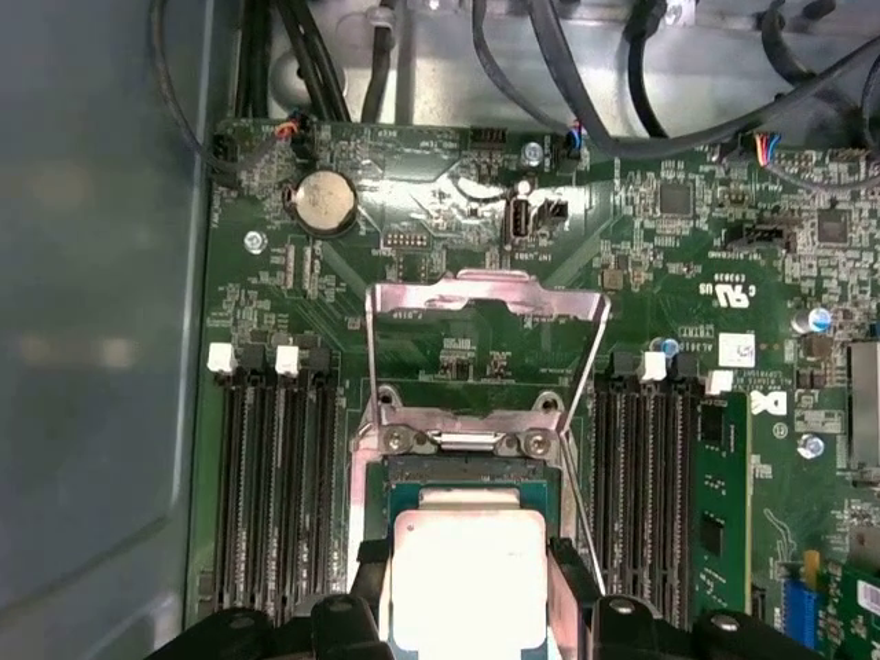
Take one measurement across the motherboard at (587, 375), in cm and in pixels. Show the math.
Real size ≈ 22.4 cm
Opposite edges: (202, 371), (851, 378)
Size in pixels = √((851 − 202)² + (378 − 371)²) = 649 px
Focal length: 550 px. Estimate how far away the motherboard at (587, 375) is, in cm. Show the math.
Depth = focal length × real size / size in pixels = 550 × 22.4 / 649 = 19.0 cm
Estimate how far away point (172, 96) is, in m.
0.152
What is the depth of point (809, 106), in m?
0.208
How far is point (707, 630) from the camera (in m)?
0.098
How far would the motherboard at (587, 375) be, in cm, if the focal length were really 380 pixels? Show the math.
Depth = focal length × real size / size in pixels = 380 × 22.4 / 649 = 13.1 cm
